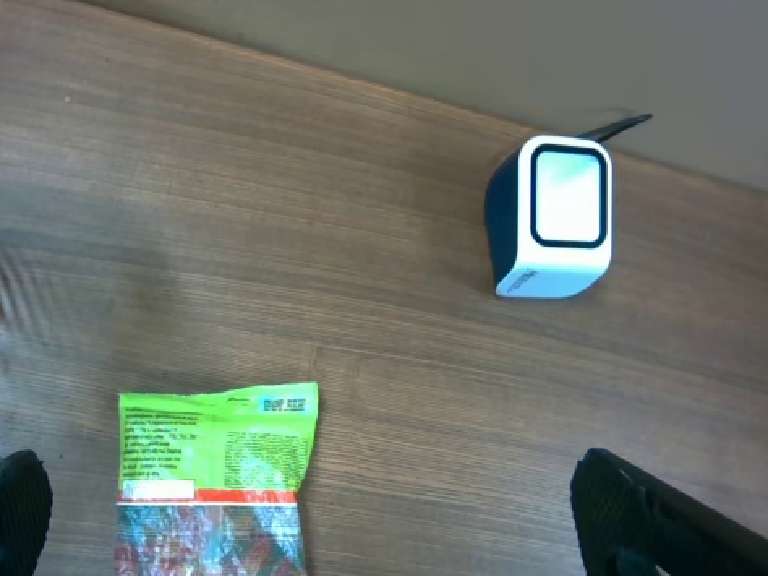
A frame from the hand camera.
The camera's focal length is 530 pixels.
(1) To drag the green snack bag @ 217,447 toward the middle of the image, which side of it do you hold, left or right?
Solution: right
(2) If you kept only the pixel columns with index below width / 2, would the green snack bag @ 217,447 still be visible?
Solution: yes
